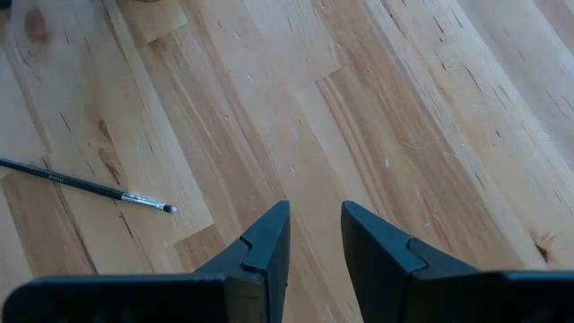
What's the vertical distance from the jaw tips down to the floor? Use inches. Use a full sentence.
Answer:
The tool tip's height over the floor is 3.4 inches.
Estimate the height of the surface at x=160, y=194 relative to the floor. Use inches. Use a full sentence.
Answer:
The surface at x=160, y=194 is 0.0 inches above the floor.
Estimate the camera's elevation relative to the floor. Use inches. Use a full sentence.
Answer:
The camera is 7.8 inches above the floor.
